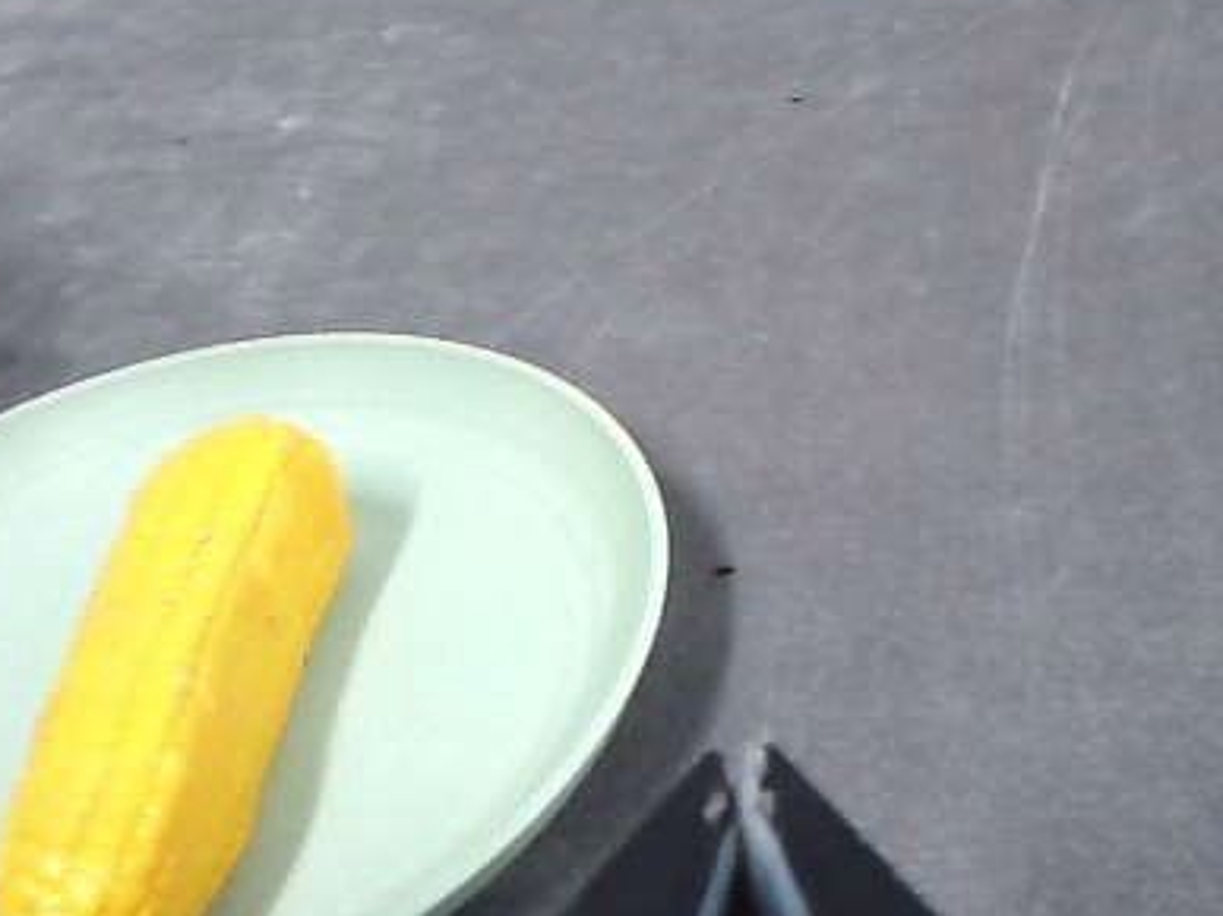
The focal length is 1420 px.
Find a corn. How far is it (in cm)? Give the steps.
Pixel: (131, 813)
Endpoints: (60, 676), (271, 751)
Apparent size = sqrt((271 - 60)^2 + (751 - 676)^2) = 224 px
Real size: about 3.9 cm
Depth = focal length * real size / apparent size = 1420 * 3.9 / 224 = 24.7 cm
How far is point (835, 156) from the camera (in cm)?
46.5
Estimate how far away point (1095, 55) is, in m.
0.502
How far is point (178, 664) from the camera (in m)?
0.253
